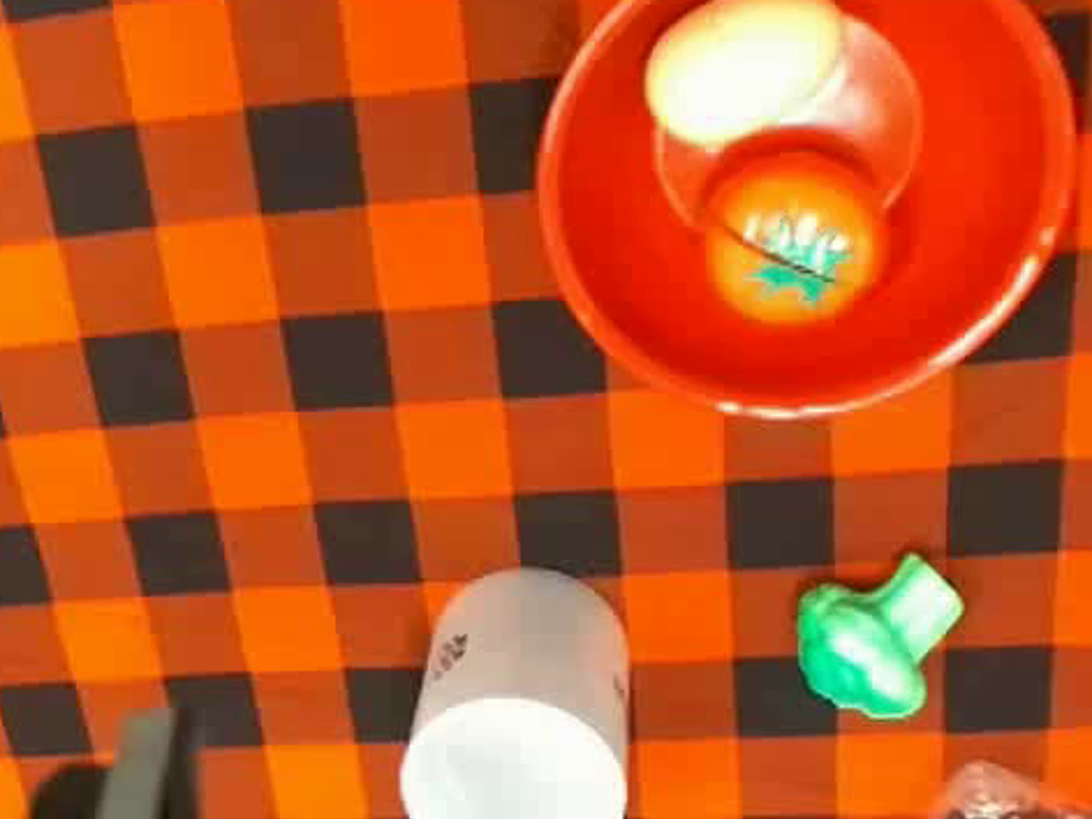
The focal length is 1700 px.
Which object, the green broccoli or the beige egg, has more distance to the camera? -> The green broccoli
Test: the green broccoli width greater than 0.13 m? -> No
Any idea how far the beige egg located at (746, 63) is from the white mug located at (517, 727) (meters)? -> ~0.240 m
